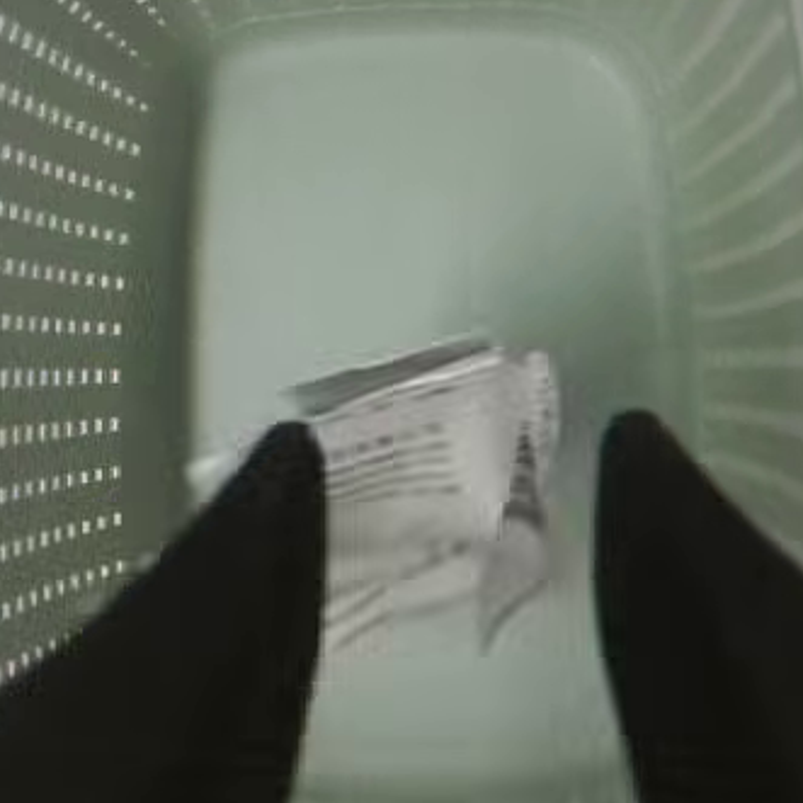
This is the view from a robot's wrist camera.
To be level with the basket at (268, 107), the gripper must still advance 6.7 inches.
